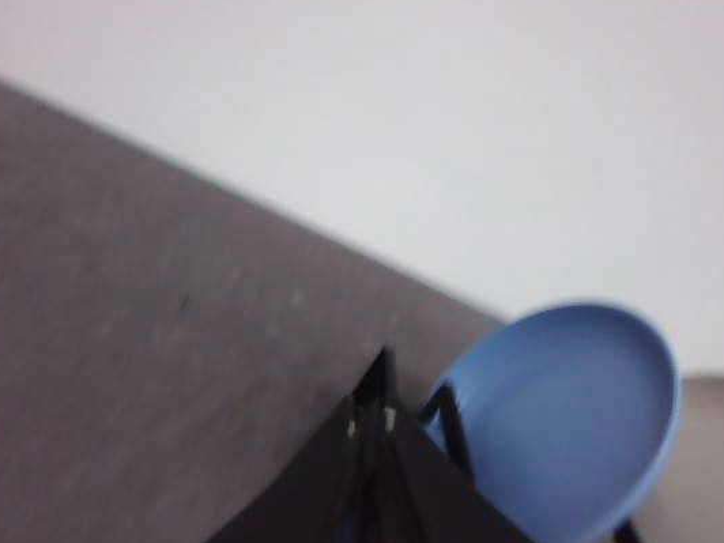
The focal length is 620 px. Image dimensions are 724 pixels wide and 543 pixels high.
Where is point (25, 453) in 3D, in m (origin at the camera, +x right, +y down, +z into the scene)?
(-0.177, 0.096, 0.331)

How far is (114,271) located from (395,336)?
0.283 meters

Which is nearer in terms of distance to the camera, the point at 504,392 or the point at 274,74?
the point at 504,392

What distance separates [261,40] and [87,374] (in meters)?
0.445

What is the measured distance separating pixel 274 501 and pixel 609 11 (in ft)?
2.373

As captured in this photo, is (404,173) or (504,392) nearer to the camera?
(504,392)

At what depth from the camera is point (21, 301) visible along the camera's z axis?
1.392ft

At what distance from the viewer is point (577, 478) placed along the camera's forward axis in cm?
36.1

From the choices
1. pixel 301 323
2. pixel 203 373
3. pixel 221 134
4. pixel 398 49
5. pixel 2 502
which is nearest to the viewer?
pixel 2 502

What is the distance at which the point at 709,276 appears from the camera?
80.6cm

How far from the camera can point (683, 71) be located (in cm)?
69.6

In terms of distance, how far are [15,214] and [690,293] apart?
2.568 feet

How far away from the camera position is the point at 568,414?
411 mm

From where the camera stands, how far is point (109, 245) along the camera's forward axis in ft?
1.746

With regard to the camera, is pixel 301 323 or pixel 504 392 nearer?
pixel 504 392

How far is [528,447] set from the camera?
0.413m

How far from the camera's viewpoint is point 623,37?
68.3 cm

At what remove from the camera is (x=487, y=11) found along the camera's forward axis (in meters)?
0.675

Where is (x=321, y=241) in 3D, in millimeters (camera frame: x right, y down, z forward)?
(-50, -37, 771)

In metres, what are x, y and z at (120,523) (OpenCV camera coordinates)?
(-0.124, 0.130, 0.323)

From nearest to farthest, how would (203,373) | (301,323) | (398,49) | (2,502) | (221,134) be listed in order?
1. (2,502)
2. (203,373)
3. (301,323)
4. (398,49)
5. (221,134)

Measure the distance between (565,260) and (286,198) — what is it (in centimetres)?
36.9

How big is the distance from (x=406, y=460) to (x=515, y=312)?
30.22 inches
